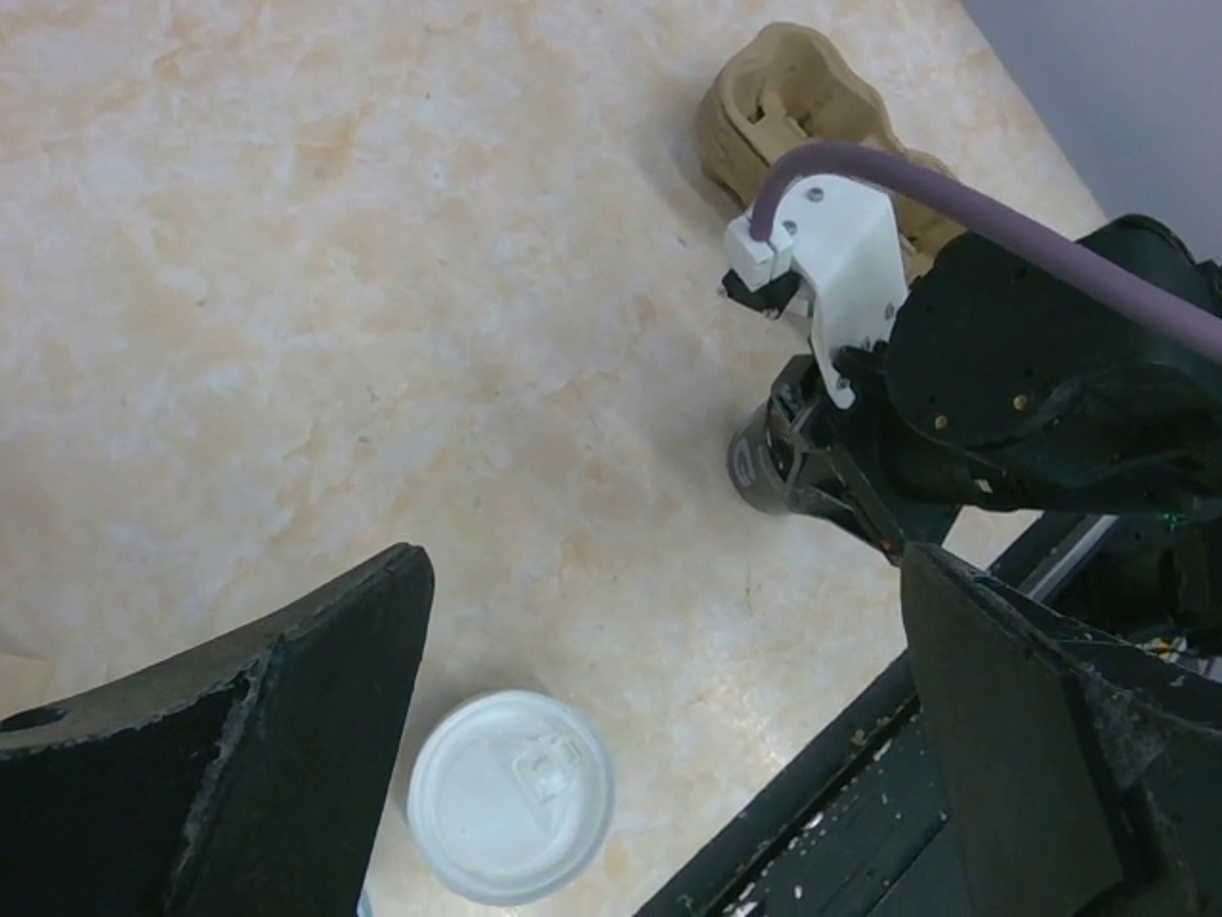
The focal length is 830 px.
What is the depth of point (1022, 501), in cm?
28.0
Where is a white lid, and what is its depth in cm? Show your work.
Pixel: (510, 788)
Edges: (418, 843), (604, 750)
Apparent size = √((604 - 418)² + (843 - 750)²) = 208 px
Real size ≈ 9.1 cm
Distance from the camera = focal length × real size / apparent size = 830 × 9.1 / 208 = 36.3 cm
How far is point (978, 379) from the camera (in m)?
0.208
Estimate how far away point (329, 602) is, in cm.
11.2
